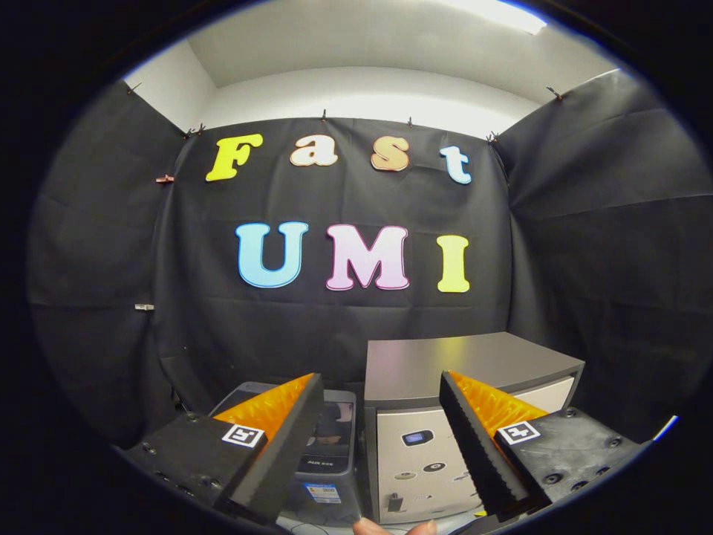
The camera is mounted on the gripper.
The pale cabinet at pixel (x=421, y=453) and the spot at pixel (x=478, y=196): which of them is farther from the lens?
The spot at pixel (x=478, y=196).

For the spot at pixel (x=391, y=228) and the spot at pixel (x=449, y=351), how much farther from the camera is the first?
61.9 cm.

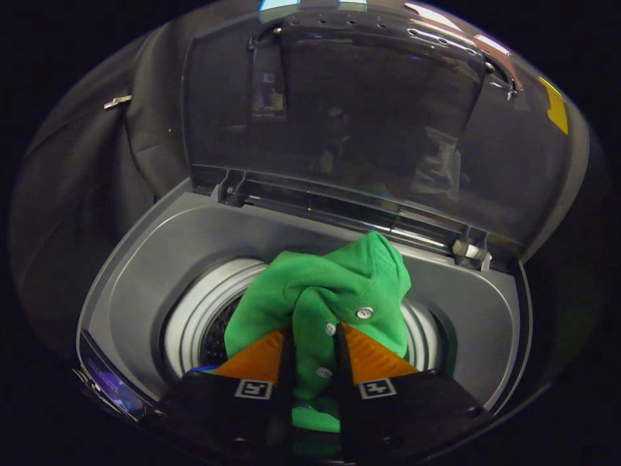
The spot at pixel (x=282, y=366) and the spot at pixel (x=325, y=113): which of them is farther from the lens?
The spot at pixel (x=325, y=113).

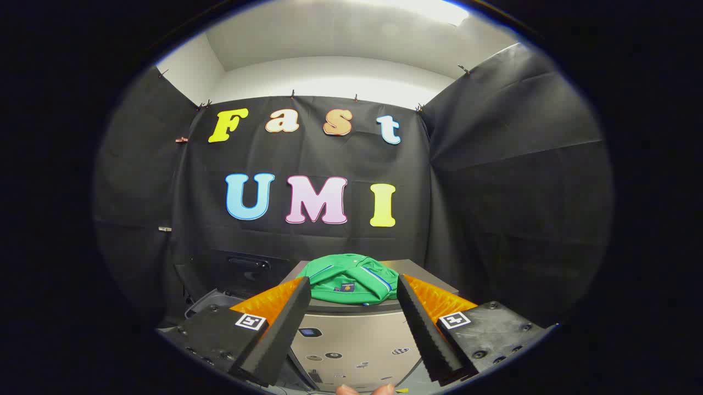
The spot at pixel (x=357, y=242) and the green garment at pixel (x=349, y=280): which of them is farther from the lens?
The spot at pixel (x=357, y=242).

